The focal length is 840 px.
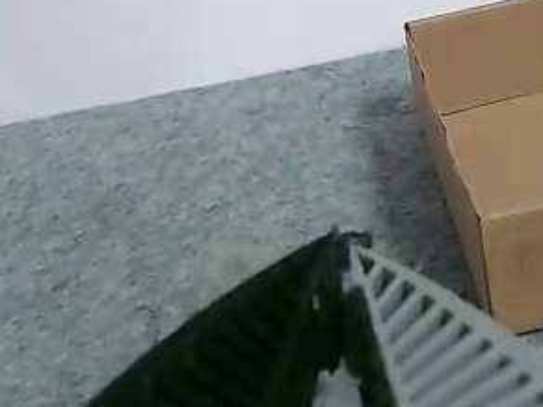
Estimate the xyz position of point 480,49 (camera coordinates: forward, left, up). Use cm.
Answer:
(37.4, -9.6, 7.1)

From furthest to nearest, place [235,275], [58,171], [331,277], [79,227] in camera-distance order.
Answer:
[58,171] → [79,227] → [235,275] → [331,277]

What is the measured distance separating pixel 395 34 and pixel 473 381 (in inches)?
15.19

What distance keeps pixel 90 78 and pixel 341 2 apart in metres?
0.147

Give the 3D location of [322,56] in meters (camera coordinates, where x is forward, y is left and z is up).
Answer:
(0.472, -0.028, 0.083)

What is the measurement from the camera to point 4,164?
465mm

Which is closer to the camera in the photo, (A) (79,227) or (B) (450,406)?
(B) (450,406)

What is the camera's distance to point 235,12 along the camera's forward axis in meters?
0.459

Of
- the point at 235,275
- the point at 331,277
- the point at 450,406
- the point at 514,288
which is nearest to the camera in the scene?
the point at 450,406

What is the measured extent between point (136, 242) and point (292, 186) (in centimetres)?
7.1

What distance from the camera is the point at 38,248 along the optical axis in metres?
0.394

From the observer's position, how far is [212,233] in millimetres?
370

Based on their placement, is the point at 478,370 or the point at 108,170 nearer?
the point at 478,370

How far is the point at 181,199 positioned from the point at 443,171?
0.130 metres

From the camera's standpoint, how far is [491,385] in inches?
3.82

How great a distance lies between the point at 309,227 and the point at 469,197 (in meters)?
0.104

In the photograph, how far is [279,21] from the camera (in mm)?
461

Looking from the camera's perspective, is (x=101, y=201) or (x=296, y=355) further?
(x=101, y=201)

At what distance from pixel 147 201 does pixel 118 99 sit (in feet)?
0.364

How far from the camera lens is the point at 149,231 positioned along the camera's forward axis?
0.383 m

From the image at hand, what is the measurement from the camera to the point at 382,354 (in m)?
0.107

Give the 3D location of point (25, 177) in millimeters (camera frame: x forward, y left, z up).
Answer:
(449, 123, 14)

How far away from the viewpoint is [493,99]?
39.0 cm
